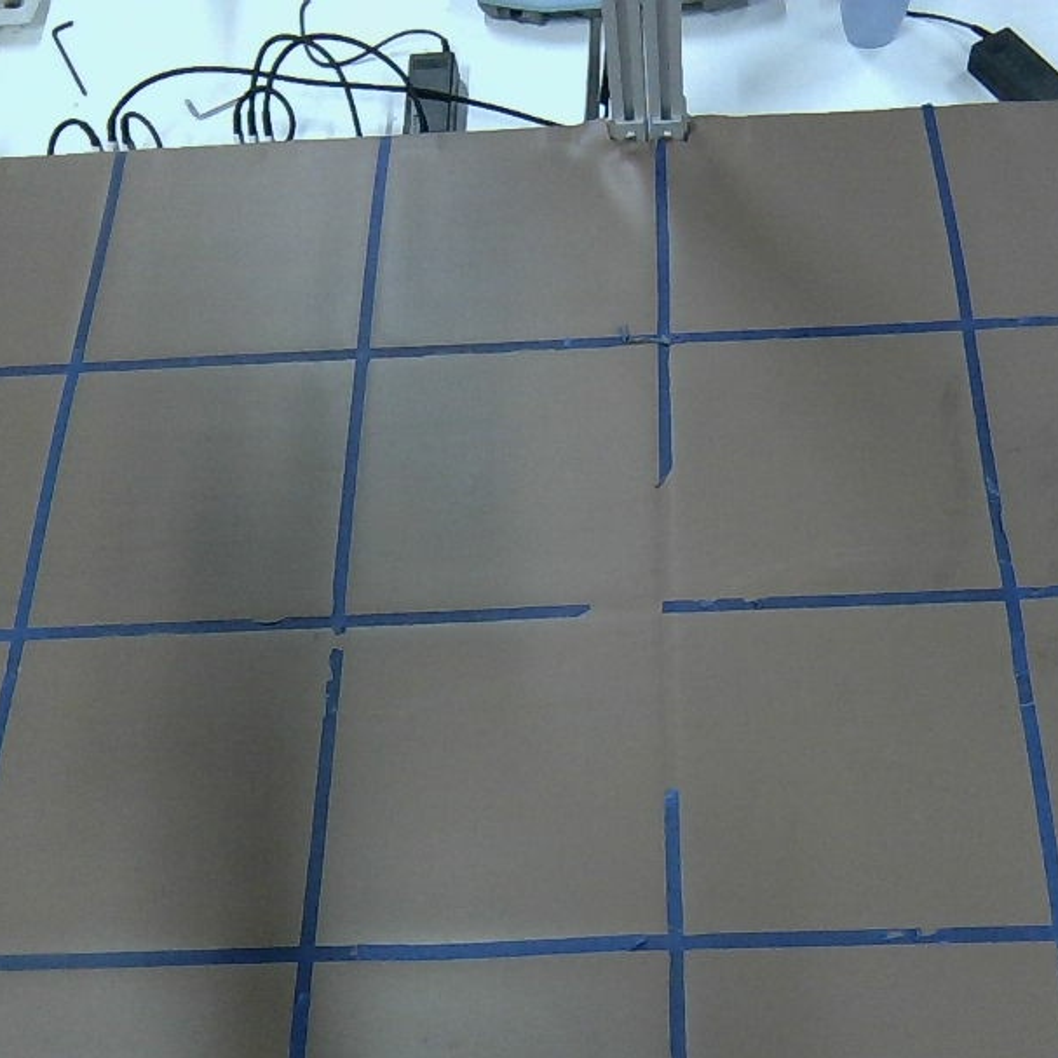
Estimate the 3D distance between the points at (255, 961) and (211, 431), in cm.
42.3
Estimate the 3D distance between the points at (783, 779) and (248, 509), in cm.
45.7
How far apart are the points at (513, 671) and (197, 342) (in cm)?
40.6
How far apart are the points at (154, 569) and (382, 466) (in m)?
0.19
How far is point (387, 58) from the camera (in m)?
1.23
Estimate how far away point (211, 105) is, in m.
1.23
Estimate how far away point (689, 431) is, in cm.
94.5
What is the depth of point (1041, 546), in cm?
89.0
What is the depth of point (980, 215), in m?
1.02
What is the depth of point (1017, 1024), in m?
0.75
